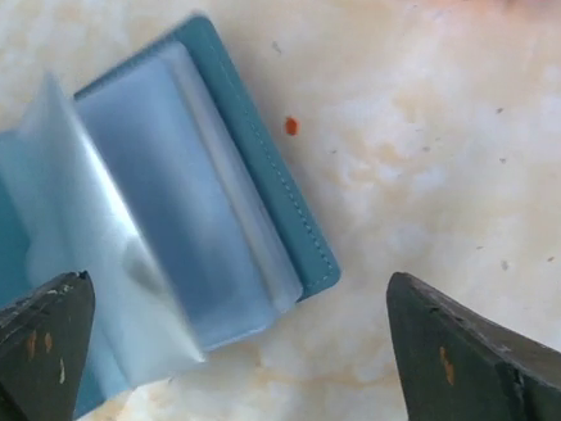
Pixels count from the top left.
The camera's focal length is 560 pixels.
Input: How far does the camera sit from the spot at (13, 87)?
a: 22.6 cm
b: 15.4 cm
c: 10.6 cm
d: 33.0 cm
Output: a
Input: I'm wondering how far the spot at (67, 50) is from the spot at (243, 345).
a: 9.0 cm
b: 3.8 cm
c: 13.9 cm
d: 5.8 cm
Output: c
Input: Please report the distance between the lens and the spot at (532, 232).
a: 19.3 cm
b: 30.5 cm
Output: a
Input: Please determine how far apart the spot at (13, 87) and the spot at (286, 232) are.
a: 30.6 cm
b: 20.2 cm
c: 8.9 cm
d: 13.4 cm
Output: d
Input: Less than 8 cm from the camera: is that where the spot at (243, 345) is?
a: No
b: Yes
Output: a
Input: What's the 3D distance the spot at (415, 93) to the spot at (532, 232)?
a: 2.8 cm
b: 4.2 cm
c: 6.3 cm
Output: c
